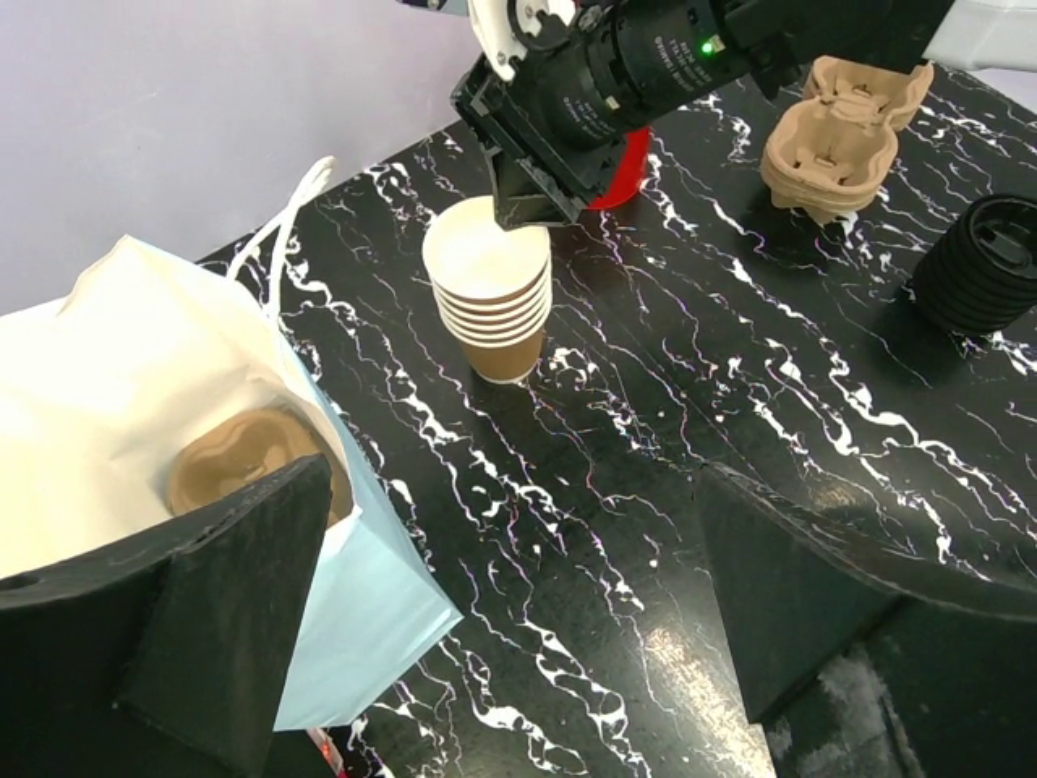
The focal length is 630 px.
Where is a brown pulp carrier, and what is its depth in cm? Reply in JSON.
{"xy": [835, 138], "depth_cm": 60.3}
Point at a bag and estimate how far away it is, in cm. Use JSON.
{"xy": [373, 600], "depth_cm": 30.8}
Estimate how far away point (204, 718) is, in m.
0.09
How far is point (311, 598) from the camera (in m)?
0.25
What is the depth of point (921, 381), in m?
0.54
